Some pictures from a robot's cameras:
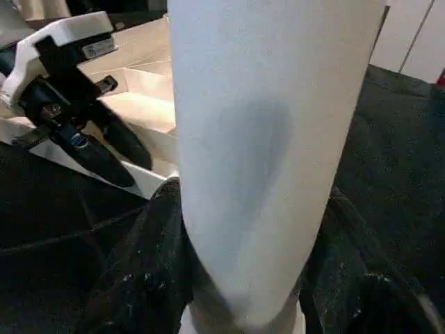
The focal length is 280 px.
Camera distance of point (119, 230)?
approximately 23.8cm
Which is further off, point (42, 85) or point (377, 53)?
point (377, 53)
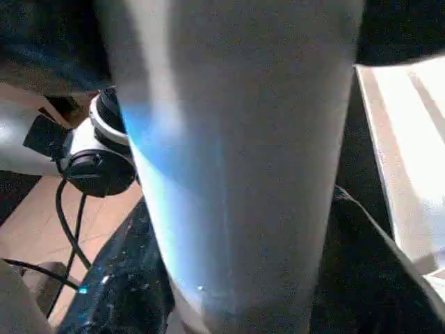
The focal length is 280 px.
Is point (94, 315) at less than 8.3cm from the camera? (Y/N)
Y
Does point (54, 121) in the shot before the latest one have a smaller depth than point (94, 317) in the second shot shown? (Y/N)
N
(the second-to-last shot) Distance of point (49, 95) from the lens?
approximately 21.4cm
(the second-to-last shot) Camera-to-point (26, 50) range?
approximately 19.1cm
